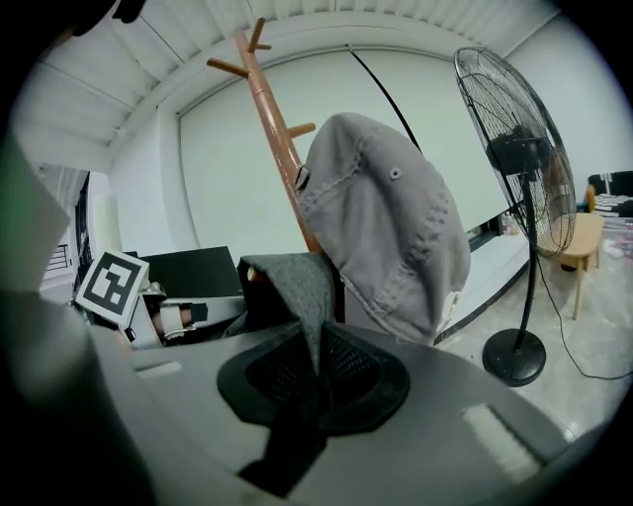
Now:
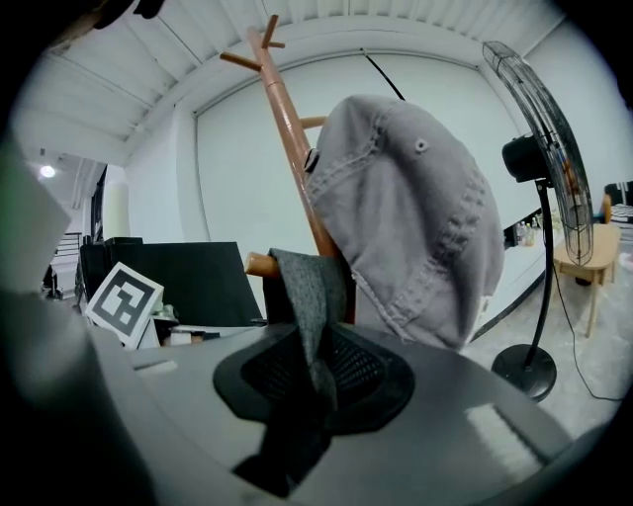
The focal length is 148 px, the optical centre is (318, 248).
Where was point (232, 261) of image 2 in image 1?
[225, 265]
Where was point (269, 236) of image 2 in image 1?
[260, 239]
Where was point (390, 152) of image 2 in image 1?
[370, 173]
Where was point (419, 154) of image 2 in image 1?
[393, 181]
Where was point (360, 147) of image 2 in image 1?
[345, 166]
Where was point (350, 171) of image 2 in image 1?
[336, 191]
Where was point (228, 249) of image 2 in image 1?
[220, 254]
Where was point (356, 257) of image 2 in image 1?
[343, 264]
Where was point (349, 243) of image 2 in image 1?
[337, 253]
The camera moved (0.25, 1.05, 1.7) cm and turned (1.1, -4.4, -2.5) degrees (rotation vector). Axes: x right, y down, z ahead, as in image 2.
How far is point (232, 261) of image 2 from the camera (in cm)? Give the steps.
Match in image 1: (225, 265)
Lens distortion: too large to triangulate
Estimated depth ≈ 40.0 cm
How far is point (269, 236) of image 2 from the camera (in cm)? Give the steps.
Match in image 1: (260, 239)
Lens distortion: small
With the camera's turn undone = (260, 239) rotated by (-1.1, 4.4, 2.5) degrees = (273, 240)
Disparity in x = 273 - 269 = 4 px, too small to triangulate
Estimated depth ≈ 94.5 cm
